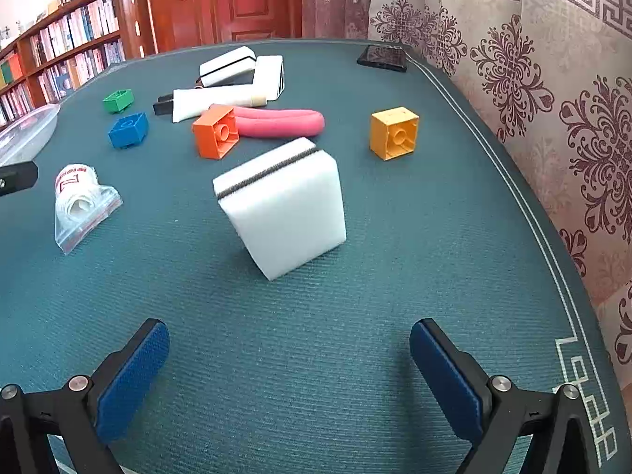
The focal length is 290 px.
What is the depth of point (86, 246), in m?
0.164
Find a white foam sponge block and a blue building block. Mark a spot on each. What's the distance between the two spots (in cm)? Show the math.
White foam sponge block: at (281, 200), depth ≈ 11.3 cm
Blue building block: at (128, 132), depth ≈ 23.1 cm
Gap in the image plane ≈ 17.1 cm
Depth gap = 23.1 - 11.3 = 11.8 cm
Total distance = sqrt(gap in the image plane^2 + depth gap^2) = sqrt(17.1^2 + 11.8^2) = 20.8 cm
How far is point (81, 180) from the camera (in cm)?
15.8
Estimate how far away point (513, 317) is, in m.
0.116
